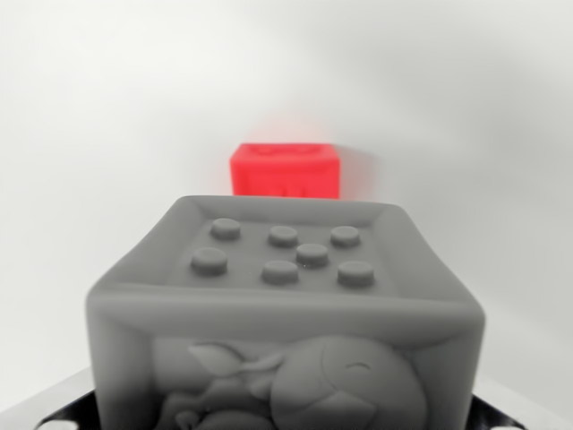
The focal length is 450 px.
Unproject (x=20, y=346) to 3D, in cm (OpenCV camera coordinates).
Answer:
(-18.5, 8.8, 30.9)

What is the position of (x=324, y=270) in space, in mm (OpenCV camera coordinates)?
(6, 10, 83)

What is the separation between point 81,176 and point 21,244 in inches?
2.42

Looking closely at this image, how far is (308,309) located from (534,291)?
277 mm

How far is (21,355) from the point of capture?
311mm

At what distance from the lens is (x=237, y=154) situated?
23.7 cm

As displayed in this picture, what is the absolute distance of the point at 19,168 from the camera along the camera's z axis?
276mm

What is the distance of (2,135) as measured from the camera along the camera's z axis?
27.0 cm

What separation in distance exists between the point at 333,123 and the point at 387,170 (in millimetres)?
44

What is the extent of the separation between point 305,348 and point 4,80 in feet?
0.895

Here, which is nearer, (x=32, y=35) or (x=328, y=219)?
(x=328, y=219)

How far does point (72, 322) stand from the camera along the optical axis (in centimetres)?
30.4

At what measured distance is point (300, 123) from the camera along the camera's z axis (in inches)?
10.54

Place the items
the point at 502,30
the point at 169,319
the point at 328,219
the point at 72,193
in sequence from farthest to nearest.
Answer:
the point at 72,193 → the point at 502,30 → the point at 328,219 → the point at 169,319

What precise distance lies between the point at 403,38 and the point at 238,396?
23.3 cm

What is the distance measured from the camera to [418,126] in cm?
26.8

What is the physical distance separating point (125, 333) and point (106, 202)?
0.232 m

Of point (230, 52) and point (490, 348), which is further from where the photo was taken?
point (490, 348)

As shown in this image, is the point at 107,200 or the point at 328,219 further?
the point at 107,200

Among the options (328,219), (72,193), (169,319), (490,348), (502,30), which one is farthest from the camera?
(490,348)

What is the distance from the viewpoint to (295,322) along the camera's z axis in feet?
0.228

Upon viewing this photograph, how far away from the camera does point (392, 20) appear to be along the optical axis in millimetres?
252

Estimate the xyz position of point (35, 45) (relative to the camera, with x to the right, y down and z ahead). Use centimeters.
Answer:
(-14.5, -9.6, 25.7)
